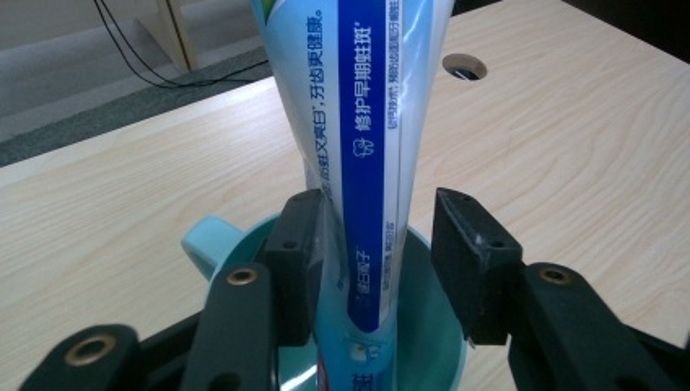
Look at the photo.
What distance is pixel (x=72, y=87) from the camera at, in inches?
Close to 51.7 in.
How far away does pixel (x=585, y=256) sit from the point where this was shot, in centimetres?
It's about 25.3 cm away.
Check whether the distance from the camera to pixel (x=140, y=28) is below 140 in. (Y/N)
Y
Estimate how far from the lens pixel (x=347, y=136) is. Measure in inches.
Its depth is about 3.2 in.
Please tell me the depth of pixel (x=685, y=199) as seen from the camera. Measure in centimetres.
I'd estimate 29.2 cm.
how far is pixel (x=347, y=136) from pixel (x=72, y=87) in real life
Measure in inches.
Straight line: 64.9 in.
